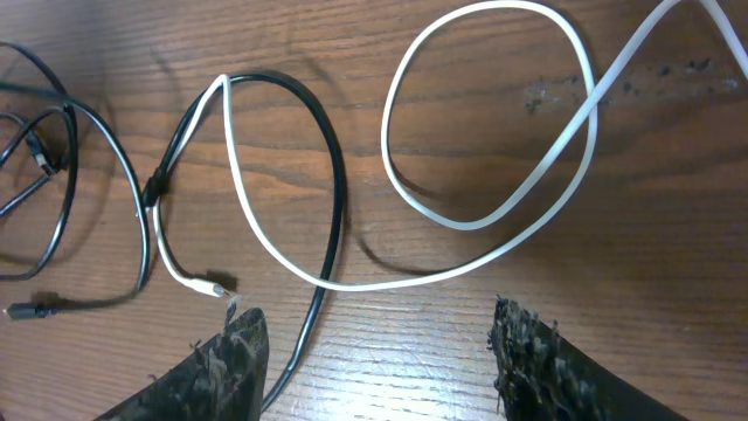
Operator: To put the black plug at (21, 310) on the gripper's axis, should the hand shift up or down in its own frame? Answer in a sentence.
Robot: Shift down.
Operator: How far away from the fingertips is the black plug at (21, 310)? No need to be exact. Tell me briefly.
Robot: Around 28 cm to the black plug at (21, 310).
